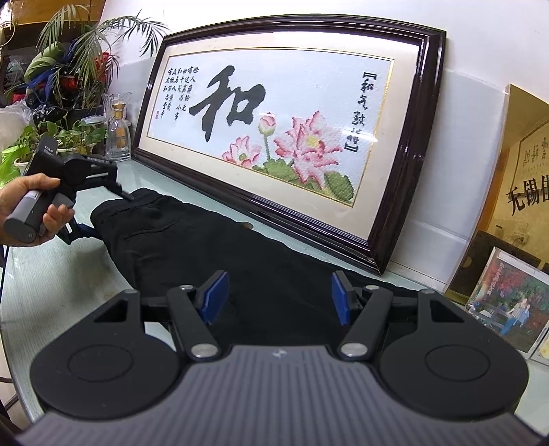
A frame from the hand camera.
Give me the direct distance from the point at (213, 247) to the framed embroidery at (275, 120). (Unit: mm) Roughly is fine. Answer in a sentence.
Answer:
The direct distance between the point at (213, 247) and the framed embroidery at (275, 120) works out to 298 mm.
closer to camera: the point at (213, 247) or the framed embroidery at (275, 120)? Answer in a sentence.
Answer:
The nearer to the camera, of the point at (213, 247) and the framed embroidery at (275, 120), is the point at (213, 247).
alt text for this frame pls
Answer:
A gripper reaches over a table with crumpled dark fabric, with a large framed picture leaning against the wall behind it.
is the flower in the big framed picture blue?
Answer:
No, the flowers in the big framed picture are pink.
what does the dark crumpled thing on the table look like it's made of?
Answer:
Black fabric
